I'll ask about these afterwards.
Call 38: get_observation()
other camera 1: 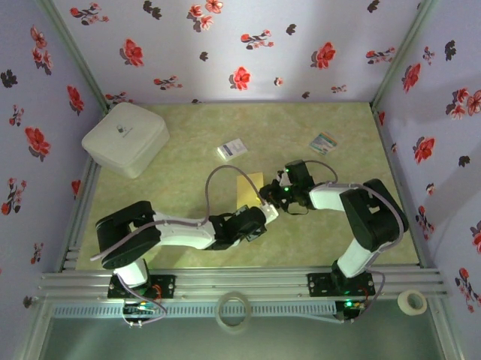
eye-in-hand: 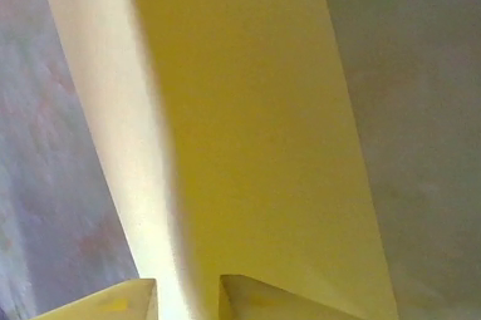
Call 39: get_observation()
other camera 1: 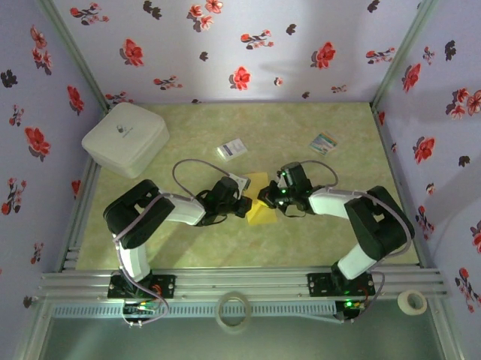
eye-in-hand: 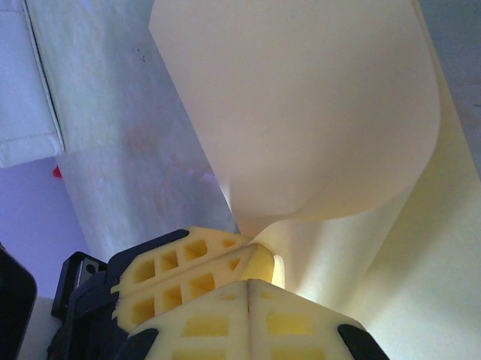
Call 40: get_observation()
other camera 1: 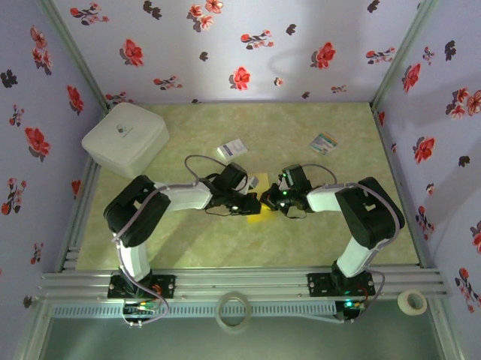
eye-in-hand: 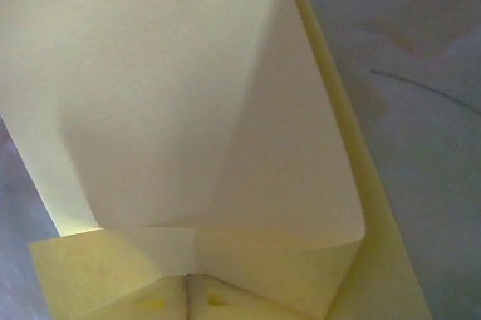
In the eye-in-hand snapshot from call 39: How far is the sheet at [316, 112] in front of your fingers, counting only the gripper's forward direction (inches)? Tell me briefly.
1.0 in.
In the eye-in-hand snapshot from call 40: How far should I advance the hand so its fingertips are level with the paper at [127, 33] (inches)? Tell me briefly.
0.4 in ahead.
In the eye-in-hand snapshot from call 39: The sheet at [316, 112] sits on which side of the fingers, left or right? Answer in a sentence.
That's right.
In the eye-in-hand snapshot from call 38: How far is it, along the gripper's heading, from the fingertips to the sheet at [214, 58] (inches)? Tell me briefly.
0.4 in ahead.
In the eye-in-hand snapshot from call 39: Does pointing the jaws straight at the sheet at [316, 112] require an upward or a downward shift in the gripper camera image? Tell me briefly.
Should be up.
